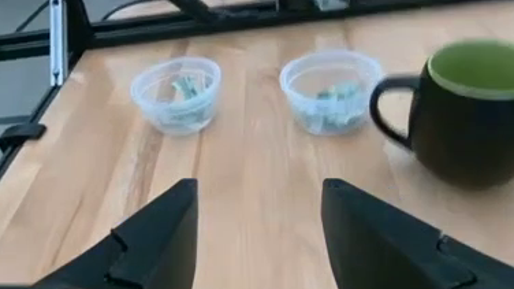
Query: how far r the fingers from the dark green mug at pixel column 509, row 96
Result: 0.282 m
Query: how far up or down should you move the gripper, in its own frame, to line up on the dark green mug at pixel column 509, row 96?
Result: down 0.037 m
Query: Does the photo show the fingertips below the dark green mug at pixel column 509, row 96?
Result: yes
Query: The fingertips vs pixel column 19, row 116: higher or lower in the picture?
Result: lower
